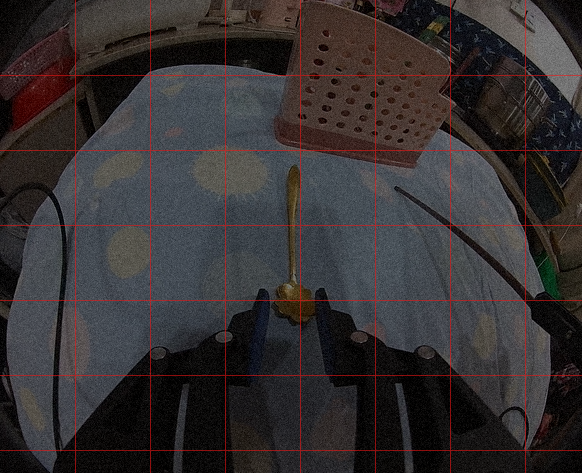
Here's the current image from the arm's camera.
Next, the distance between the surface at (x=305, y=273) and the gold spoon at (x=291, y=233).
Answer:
Around 3.0 centimetres.
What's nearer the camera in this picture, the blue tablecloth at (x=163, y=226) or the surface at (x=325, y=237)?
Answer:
The blue tablecloth at (x=163, y=226).
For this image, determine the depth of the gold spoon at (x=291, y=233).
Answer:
Around 15.3 centimetres.
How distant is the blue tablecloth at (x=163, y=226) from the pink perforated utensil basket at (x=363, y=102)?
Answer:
Around 19.4 centimetres.
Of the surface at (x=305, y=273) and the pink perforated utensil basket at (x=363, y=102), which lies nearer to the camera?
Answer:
The surface at (x=305, y=273).
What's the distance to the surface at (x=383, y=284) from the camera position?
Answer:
Around 14.9 centimetres.
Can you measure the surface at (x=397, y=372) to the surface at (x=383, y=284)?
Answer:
Around 9.2 centimetres.
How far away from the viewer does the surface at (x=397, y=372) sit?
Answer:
Around 6.2 centimetres.
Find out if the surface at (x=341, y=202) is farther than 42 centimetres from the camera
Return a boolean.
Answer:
False
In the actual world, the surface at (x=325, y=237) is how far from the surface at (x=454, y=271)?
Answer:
Around 13.8 centimetres.
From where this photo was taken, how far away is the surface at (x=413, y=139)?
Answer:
Around 21.1 centimetres.
